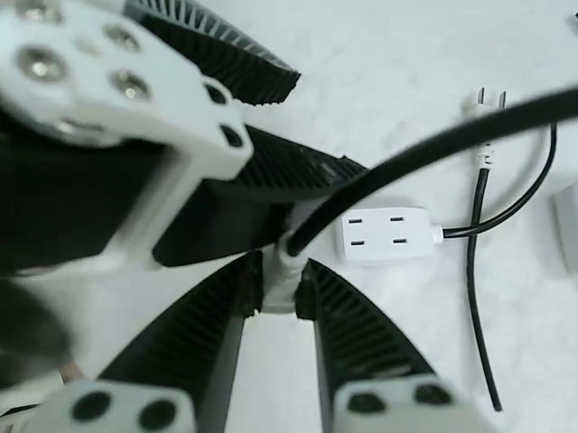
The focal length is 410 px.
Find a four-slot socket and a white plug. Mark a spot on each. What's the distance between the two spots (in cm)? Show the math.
Four-slot socket: pixel (384, 234), depth ≈ 21.9 cm
White plug: pixel (278, 289), depth ≈ 12.4 cm
Difference in the image plane ≈ 5.6 cm
Depth difference = 21.9 - 12.4 = 9.5 cm
Distance = √(difference in the image plane² + depth difference²) = √(5.6² + 9.5²) = 11.0 cm
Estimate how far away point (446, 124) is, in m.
0.262
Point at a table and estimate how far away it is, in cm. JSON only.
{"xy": [406, 54], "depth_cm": 28.6}
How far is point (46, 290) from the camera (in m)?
0.241
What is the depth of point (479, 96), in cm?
26.7
